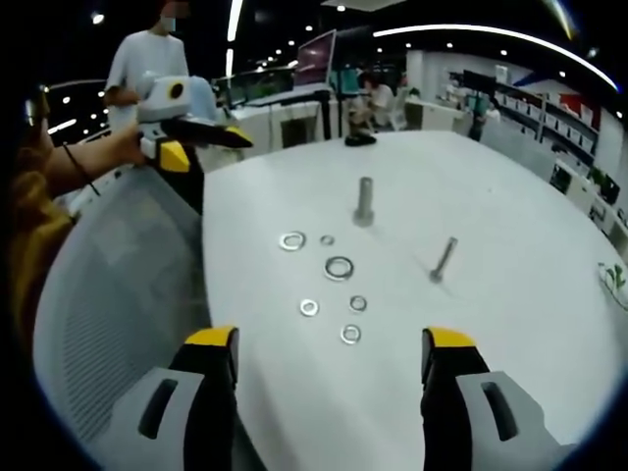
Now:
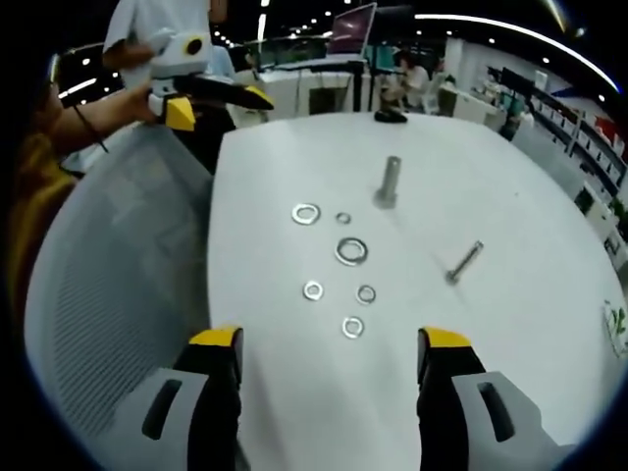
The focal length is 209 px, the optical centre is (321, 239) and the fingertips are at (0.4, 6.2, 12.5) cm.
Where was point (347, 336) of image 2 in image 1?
[346, 342]
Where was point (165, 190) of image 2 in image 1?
[157, 231]
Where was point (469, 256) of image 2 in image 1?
[447, 253]
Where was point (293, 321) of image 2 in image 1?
[294, 336]
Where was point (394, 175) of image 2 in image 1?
[369, 194]
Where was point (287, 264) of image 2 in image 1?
[281, 287]
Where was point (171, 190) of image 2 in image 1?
[162, 230]
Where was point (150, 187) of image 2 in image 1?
[143, 228]
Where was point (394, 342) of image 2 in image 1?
[392, 343]
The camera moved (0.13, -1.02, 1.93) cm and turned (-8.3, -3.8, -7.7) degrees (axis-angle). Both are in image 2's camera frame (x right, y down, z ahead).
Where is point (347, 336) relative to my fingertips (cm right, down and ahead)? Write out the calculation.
Same point in image 1: (346, 342)
Lens distortion: too large to triangulate
Depth ≈ 15.9 cm
Right of the camera ≈ 2.2 cm
Down from the camera ≈ 8.0 cm
From the fingertips = (right, down, depth) − fingertips = (2.2, 8.0, 15.9) − (0.4, 6.2, 12.5) = (1.8, 1.8, 3.4) cm
Between the fingers? no
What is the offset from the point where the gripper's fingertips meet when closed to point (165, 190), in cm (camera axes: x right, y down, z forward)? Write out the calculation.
Same point in image 1: (157, 231)
Lens distortion: significant, but it mostly cancels in the depth
Without the rotation = (157, 231) rotated by (8.3, 3.8, 7.7) degrees = (179, 181)
Shift in x = 179 − 165 = 14 px
Pixels from centre = 179 − 321 = -142 px
Depth = (focal length × move right − pixels from centre × move ahead) / shift = (209 × 0.13 − (-142) × 1.93) / 14 = (27.17 − (-274.06)) / 14 = 301.23 / 14 = 21.5 cm
Right of the camera ≈ -20.8 cm
Down from the camera ≈ -6.5 cm
From the fingertips = (right, down, depth) − fingertips = (-20.8, -6.5, 21.5) − (0.4, 6.2, 12.5) = (-21.2, -12.7, 9.0) cm
Between the fingers? no
